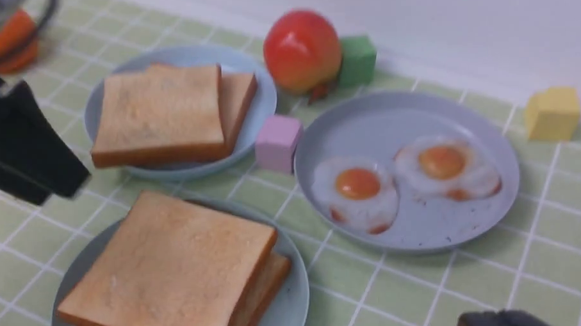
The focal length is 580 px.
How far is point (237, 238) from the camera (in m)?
0.424
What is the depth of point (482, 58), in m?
0.579
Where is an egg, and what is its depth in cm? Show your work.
Pixel: (353, 183)
Endpoints: (312, 182), (398, 203)
Size in the image = √((398 − 312)² + (203 − 182)²) = 89 px
Physical size ≈ 7.5 cm
Distance from the camera = focal length × physical size ÷ size in the image = 580 × 7.5 ÷ 89 = 48.9 cm
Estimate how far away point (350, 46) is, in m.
0.579
